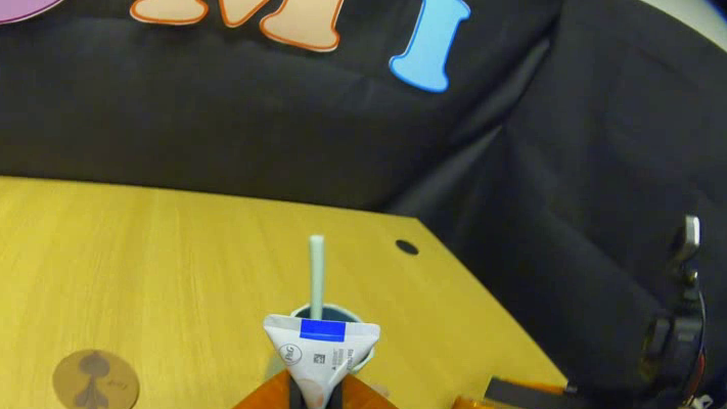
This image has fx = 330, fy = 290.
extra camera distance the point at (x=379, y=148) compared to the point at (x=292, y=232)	13 centimetres
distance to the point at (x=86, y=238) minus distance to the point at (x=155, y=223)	-11 centimetres
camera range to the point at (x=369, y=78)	59 centimetres
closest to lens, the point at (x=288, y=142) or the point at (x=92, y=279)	The point at (x=92, y=279)
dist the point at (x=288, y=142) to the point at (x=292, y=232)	19 centimetres
